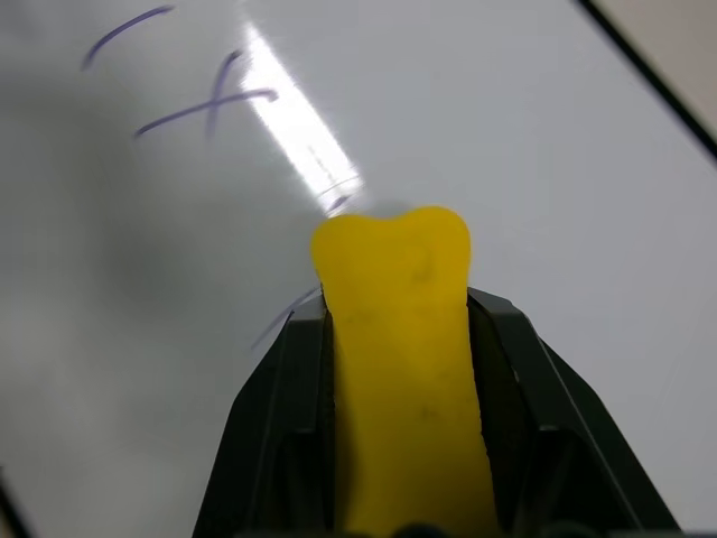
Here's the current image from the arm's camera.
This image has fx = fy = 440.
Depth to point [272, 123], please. About 11.8 centimeters.
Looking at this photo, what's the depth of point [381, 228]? About 9.1 centimeters.
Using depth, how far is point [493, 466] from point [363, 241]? About 4.7 centimeters.
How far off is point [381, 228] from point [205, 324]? About 5.2 centimeters.
